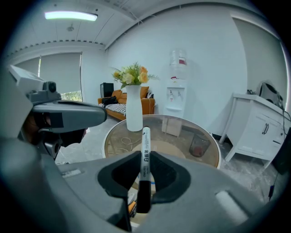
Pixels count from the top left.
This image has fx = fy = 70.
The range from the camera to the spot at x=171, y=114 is 996 mm.
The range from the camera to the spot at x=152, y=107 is 1420 mm.
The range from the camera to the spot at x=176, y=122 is 517 mm.
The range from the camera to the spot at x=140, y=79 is 240 mm.
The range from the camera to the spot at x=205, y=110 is 909 mm.
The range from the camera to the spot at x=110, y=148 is 259 mm.
